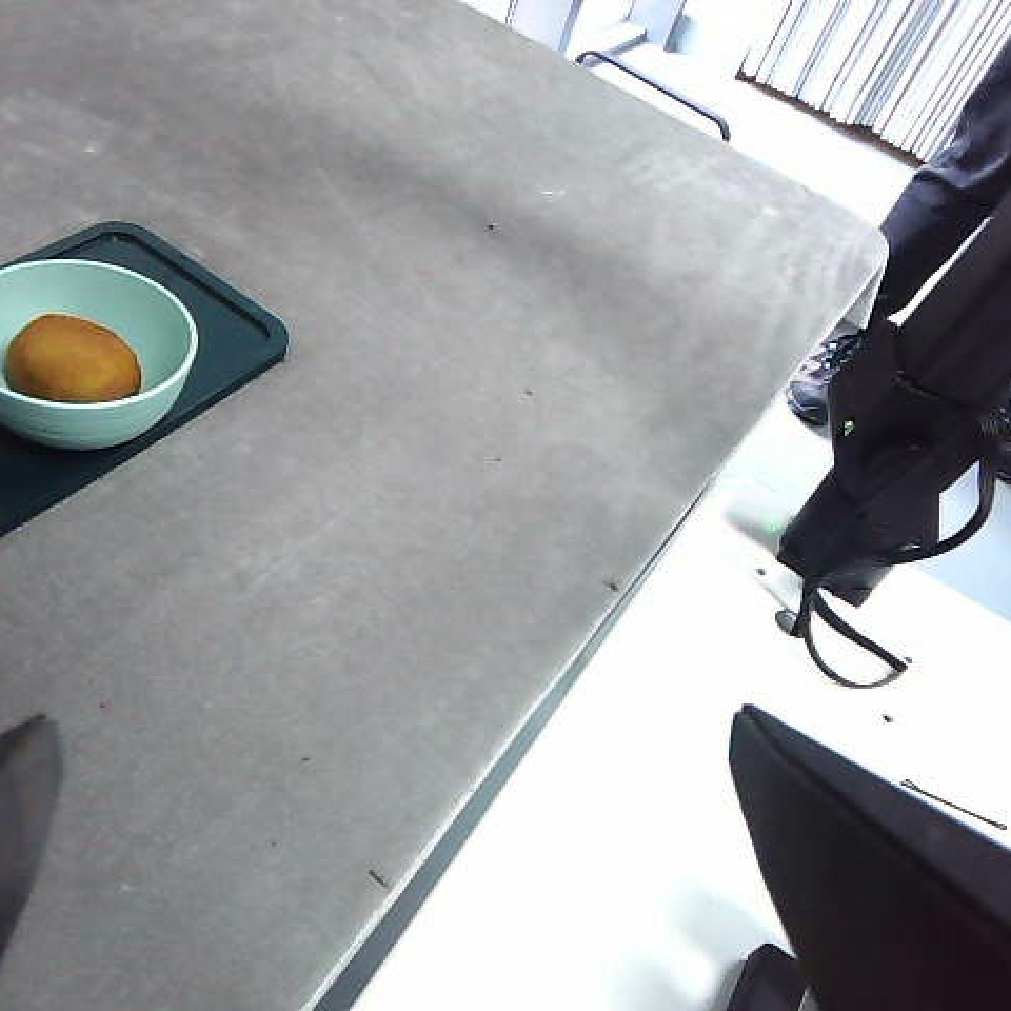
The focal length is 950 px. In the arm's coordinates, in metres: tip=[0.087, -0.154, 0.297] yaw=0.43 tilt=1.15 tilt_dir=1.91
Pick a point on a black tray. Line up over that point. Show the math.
Black tray: pixel (1, 474)
Where the gripper would land: below the picture
Offset right in the picture: about -0.158 m
Offset up in the picture: about 0.297 m
Picture right, in the arm's axes = (cos(yaw), sin(yaw)) = (cos(0.43), sin(0.43)) = (0.909, 0.417)
Picture up, in the arm's axes = (-sin(yaw), cos(yaw)) = (-0.417, 0.909)
Move = offset right * picture right + offset up * picture up = -0.158 * (0.909, 0.417) + 0.297 * (-0.417, 0.909) = (-0.267, 0.204) m
Goal = tip + move = (0.087, -0.154) + (-0.267, 0.204) = (-0.180, 0.050) m
Length of the move = sqrt((-0.267)^2 + 0.204^2) = 0.336 m
Lined up already (within 0.02 m)? 0.336 >= 0.02, so no
